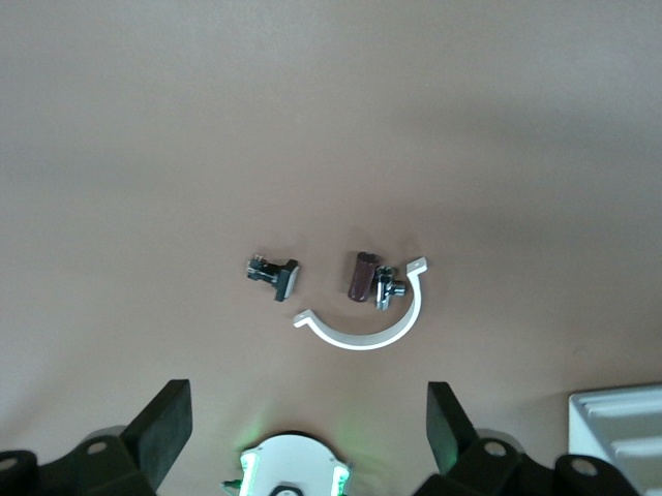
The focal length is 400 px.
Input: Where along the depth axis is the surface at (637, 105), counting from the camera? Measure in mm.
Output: 426 millimeters
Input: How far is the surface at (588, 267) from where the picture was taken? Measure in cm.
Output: 51.1 centimeters
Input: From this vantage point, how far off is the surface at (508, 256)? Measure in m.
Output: 0.512 meters
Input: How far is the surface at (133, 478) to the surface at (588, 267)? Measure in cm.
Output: 56.4 centimeters
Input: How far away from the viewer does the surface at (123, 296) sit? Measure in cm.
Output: 58.1 centimeters
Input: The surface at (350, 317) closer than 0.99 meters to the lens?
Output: Yep
